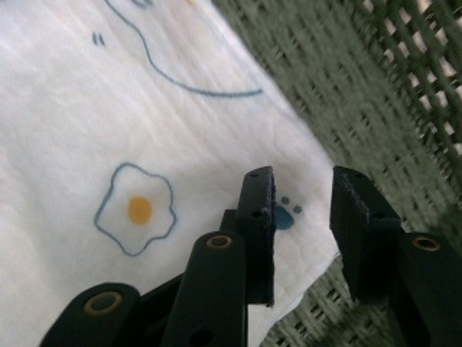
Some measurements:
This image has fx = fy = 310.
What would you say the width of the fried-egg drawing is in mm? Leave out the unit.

25

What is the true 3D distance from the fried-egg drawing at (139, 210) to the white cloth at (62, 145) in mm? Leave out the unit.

32

